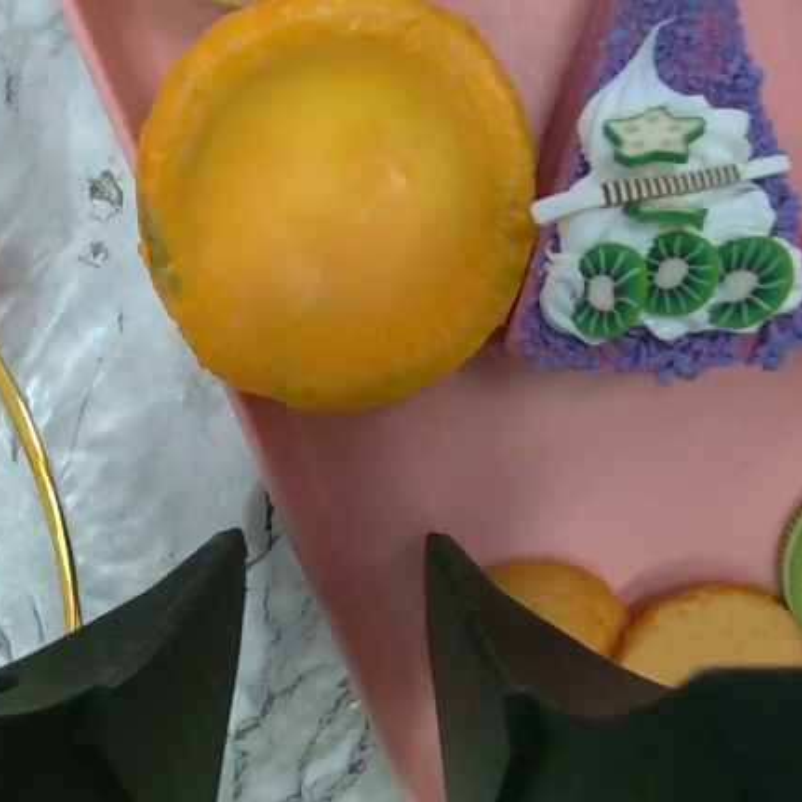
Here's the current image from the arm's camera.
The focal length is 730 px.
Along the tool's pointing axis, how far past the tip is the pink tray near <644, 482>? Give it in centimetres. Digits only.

1

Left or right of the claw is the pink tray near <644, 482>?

right

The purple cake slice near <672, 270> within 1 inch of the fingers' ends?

Nope.

